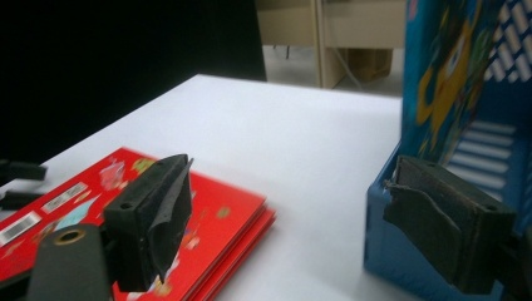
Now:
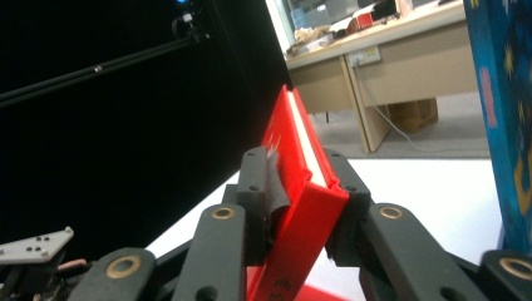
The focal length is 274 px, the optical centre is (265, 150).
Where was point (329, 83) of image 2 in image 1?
[295, 14]
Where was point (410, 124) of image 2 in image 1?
[365, 73]
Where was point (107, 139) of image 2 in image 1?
[24, 29]
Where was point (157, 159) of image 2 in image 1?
[92, 66]
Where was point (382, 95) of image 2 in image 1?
[344, 37]
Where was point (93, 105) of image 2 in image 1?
out of view
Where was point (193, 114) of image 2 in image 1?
[139, 20]
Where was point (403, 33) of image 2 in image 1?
out of view
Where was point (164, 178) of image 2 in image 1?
[101, 88]
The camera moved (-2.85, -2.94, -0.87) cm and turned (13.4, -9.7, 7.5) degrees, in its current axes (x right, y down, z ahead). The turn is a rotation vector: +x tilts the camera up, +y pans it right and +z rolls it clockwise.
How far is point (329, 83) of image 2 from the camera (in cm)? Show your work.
Match in image 1: (295, 14)
Lens distortion: small
Without the rotation = (295, 14) rotated by (-13.4, 9.7, -7.5) degrees = (326, 79)
Parallax in y = 79 - 83 = -4 px, too small to triangulate
Depth by eye: about 170.8 cm
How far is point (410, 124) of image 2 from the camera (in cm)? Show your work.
Match in image 1: (365, 73)
Lens distortion: small
Without the rotation = (365, 73) rotated by (-13.4, 9.7, -7.5) degrees = (408, 120)
Parallax in y = 120 - 124 = -4 px, too small to triangulate
Depth by eye: about 182.4 cm
